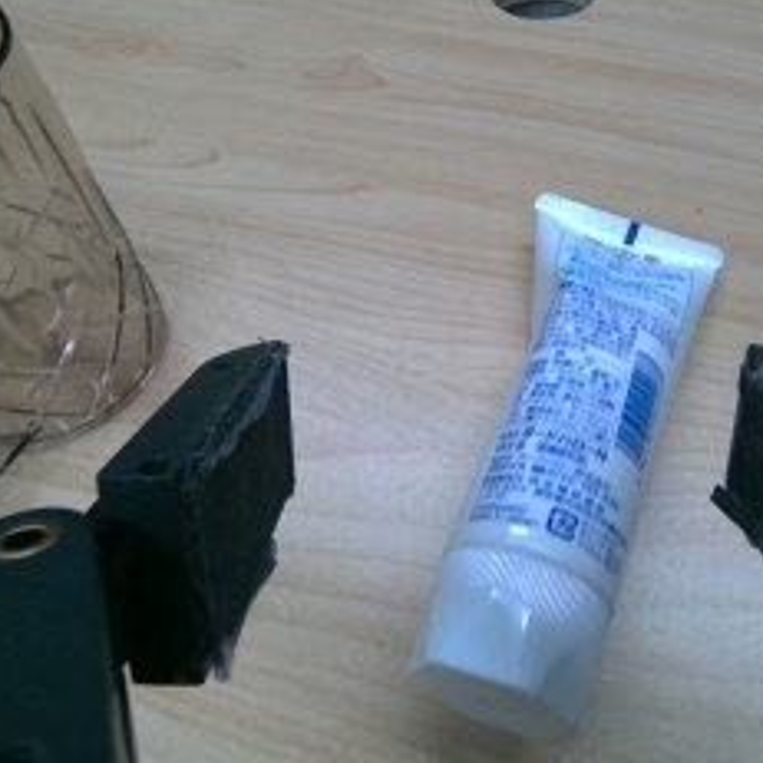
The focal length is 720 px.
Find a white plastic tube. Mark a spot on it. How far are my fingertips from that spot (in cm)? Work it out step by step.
Where the fingertips would meet: pixel (511, 408), depth ≈ 11.2 cm
White plastic tube: pixel (573, 447), depth ≈ 15.9 cm
Ahead = object depth - fingertip depth = 15.9 - 11.2 = 4.7 cm
Right of the fingertips ≈ 1.7 cm
Down from the fingertips ≈ 1.1 cm
Distance = √(ahead² + right² + down²) = √(4.7² + 1.7² + 1.1²) = 5.1 cm
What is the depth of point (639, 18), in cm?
32.1
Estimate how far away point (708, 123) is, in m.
0.276
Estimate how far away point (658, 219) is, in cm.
24.9
